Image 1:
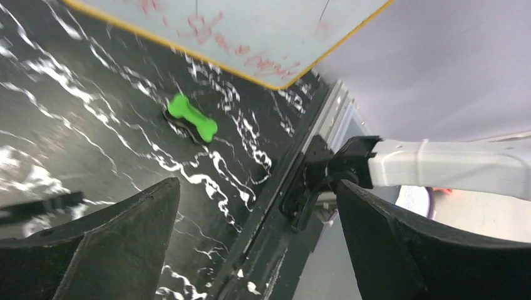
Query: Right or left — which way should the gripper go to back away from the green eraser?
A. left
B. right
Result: B
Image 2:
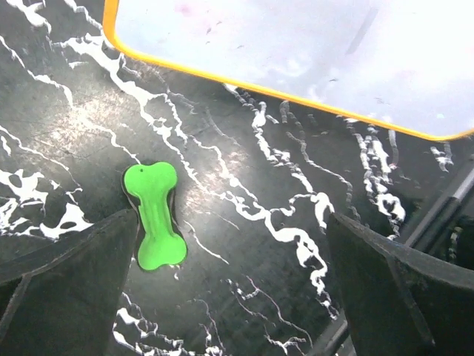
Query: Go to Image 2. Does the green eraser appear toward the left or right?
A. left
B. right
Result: A
